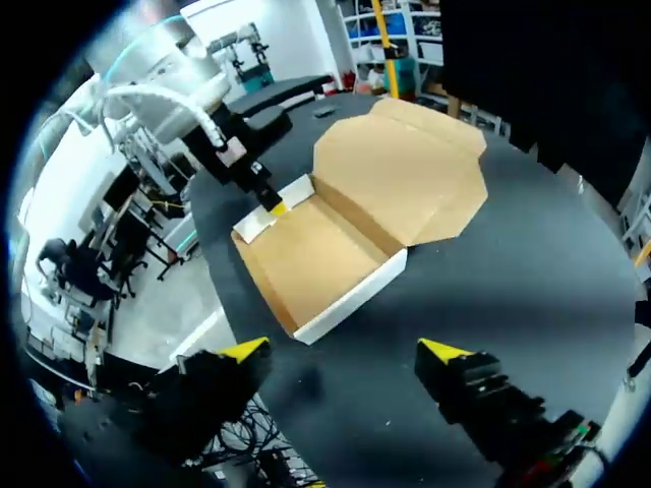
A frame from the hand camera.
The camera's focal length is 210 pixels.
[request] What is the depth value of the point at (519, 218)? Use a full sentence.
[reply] Looking through the camera, the point at (519, 218) is about 9.7 inches away.
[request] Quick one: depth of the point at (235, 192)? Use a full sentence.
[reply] The estimated depth of the point at (235, 192) from the camera is 16.7 inches.
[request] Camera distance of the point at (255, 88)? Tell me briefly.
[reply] The point at (255, 88) is at a depth of 59.3 inches.
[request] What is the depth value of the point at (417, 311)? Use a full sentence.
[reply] In this image, the depth of the point at (417, 311) is roughly 8.6 inches.
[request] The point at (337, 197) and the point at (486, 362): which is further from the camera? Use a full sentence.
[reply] Between the point at (337, 197) and the point at (486, 362), the more distant from the lens is the point at (337, 197).
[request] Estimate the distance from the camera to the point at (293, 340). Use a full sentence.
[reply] From where the picture was taken, the point at (293, 340) is about 9.1 inches away.
